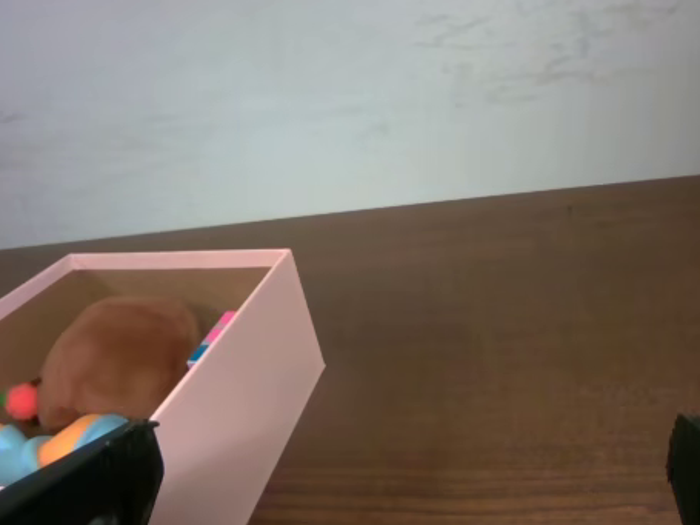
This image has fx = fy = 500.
- Which is the far one, pixel 673,279 or pixel 594,464?
[1] pixel 673,279 [2] pixel 594,464
- [1] pixel 673,279
- What's the range from the camera to pixel 2,140?
[1] 0.679 meters [2] 0.392 meters
- [1] 0.679 meters
- Okay, pixel 616,424 versus pixel 308,185: which one's closer to the camera?
[1] pixel 616,424 [2] pixel 308,185
- [1] pixel 616,424
- Which one is deeper in the image, pixel 274,339 or pixel 206,373?
[1] pixel 206,373 [2] pixel 274,339
- [2] pixel 274,339
- I'd like to know the distance between pixel 594,464 and pixel 206,373.
[1] 0.048 meters [2] 0.101 meters [3] 0.213 meters [4] 0.023 meters
- [3] 0.213 meters
